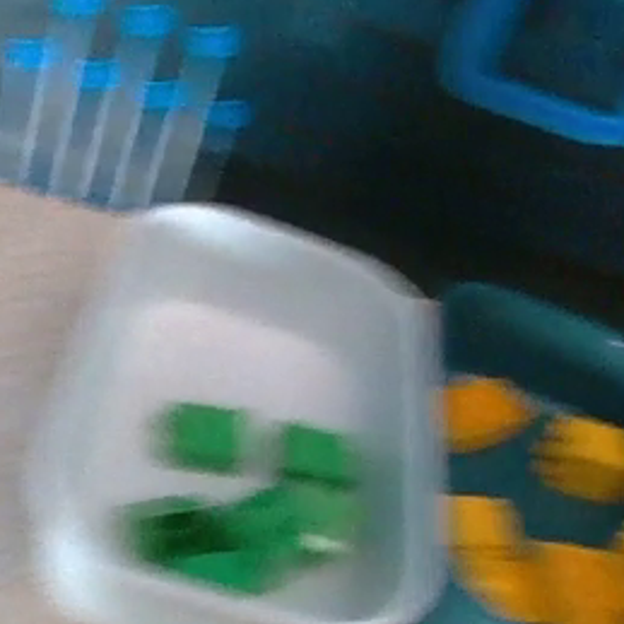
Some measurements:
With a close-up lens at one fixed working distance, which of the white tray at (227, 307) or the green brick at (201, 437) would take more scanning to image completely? The white tray.
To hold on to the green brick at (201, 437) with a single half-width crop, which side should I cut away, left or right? Right.
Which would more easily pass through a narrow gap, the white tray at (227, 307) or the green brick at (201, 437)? The green brick.
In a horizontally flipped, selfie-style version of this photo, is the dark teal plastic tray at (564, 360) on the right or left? Left.
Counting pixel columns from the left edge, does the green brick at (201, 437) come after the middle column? No.
